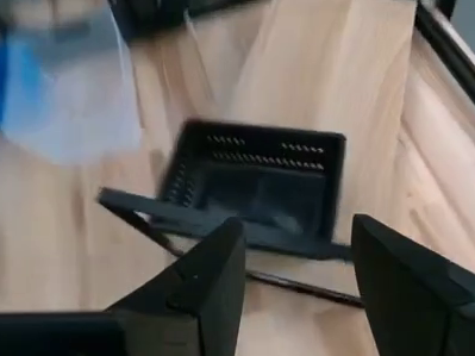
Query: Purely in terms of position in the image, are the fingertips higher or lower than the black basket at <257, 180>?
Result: The fingertips are lower in the image.
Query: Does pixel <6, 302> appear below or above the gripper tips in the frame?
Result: Pixel <6, 302> appears below the gripper tips in the frame.
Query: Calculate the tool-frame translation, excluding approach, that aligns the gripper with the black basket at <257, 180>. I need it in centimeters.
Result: Move 2 cm left and 10 cm down.
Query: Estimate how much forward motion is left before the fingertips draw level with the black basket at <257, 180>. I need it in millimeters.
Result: 265 mm in the pointing direction.
